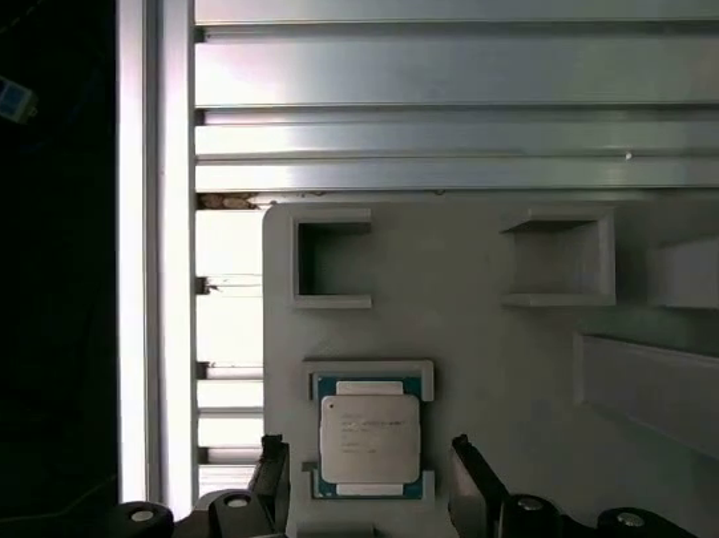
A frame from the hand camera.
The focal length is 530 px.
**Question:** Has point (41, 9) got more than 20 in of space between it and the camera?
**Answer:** yes

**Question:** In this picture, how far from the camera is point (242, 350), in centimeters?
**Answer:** 24.4 cm

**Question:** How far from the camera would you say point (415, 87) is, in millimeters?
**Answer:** 251 mm

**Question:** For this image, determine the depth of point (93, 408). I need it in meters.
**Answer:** 1.024 m

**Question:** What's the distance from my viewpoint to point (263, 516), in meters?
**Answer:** 0.099 m

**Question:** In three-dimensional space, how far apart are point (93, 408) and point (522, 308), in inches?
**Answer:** 40.4 in

